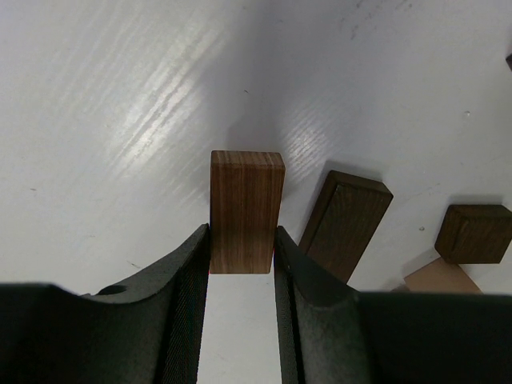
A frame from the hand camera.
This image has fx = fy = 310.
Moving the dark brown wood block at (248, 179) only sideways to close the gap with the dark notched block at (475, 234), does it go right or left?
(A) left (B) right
(B) right
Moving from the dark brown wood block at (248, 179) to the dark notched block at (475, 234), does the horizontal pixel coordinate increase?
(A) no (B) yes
(B) yes
